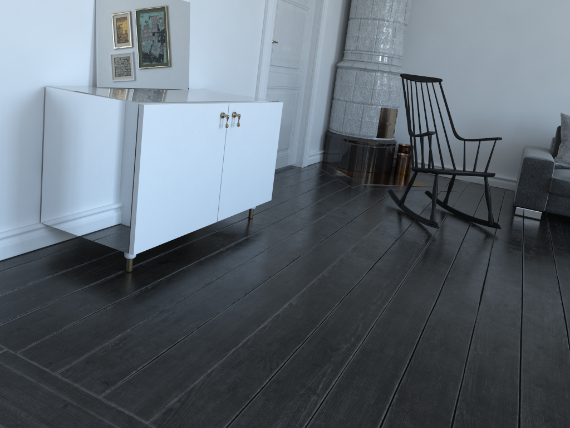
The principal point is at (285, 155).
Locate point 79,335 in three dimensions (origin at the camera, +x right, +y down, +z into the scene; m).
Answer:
(-0.67, 0.59, 1.60)

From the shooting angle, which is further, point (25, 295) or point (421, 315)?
point (421, 315)

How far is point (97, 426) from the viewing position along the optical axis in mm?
1219

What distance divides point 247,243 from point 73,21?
1.36 meters

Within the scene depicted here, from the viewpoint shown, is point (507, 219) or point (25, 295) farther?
point (507, 219)

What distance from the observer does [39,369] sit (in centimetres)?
141

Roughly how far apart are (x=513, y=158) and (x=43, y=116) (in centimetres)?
439

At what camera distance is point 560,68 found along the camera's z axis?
4686 mm

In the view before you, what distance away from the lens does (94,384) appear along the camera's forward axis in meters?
1.38

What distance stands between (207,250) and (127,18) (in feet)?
4.00

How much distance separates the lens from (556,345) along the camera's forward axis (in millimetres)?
1920

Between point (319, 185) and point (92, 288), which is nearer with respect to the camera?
point (92, 288)

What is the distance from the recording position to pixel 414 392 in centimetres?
152

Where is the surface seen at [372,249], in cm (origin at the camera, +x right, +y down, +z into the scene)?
(49, 53, 275)

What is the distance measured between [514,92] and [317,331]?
398 cm

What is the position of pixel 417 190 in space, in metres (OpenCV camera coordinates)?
(1.19, 0.32, 4.41)

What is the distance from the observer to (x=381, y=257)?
2652mm

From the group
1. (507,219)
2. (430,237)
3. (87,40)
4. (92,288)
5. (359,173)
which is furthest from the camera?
(359,173)

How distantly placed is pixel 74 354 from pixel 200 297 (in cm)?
55

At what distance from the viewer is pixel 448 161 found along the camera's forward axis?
17.2 feet

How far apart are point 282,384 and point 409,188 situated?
7.78 feet

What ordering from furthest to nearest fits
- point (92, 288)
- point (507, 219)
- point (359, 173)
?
point (359, 173), point (507, 219), point (92, 288)

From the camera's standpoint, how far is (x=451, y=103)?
5158 millimetres
